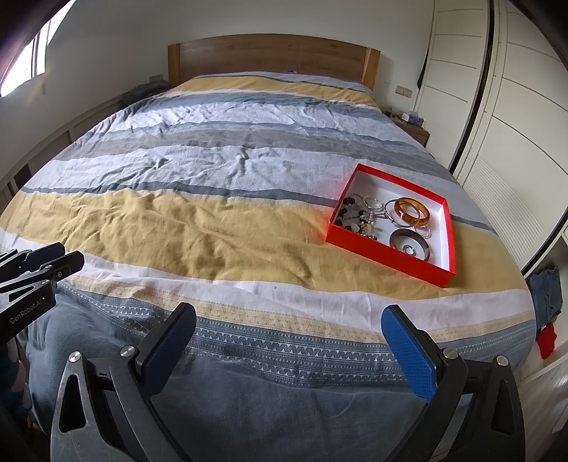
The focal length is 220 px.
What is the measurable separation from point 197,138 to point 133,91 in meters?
1.784

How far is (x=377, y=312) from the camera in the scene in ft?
0.748

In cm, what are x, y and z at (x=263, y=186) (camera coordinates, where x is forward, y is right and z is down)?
(38.6, -4.6, -10.1)

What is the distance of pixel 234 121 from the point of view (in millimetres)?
682

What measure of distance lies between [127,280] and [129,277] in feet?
0.092

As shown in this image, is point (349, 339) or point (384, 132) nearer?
point (349, 339)

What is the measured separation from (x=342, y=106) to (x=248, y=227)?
44.41 inches

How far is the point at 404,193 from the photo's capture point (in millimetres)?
404

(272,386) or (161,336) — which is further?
(272,386)

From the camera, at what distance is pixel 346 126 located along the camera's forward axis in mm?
736

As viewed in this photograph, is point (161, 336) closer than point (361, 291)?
Yes

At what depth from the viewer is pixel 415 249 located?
316mm

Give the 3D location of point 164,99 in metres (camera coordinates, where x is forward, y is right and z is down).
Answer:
(1.059, -0.831, -0.956)

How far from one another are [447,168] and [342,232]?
157.2cm

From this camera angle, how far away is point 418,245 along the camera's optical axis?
32.5 cm

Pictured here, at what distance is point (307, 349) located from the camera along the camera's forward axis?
19.0 cm

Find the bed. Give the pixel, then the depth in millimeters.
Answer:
(199, 227), 312 millimeters

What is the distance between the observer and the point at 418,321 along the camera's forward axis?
0.722ft
